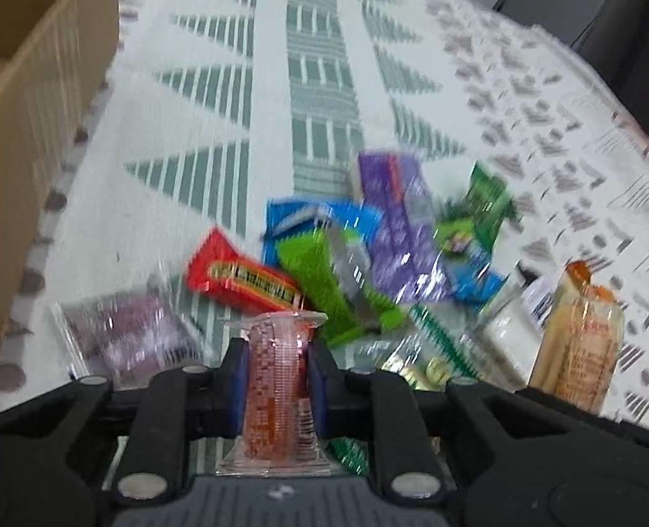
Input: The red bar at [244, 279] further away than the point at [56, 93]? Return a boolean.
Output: true
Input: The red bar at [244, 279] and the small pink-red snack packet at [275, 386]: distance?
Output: 9 cm
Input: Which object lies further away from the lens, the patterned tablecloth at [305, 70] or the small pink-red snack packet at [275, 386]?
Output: the patterned tablecloth
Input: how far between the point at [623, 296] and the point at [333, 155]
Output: 30 cm
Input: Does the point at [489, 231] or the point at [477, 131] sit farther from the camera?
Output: the point at [477, 131]
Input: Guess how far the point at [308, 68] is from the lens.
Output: 35 cm
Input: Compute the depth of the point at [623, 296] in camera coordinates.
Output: 37 cm
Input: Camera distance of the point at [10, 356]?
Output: 17 cm
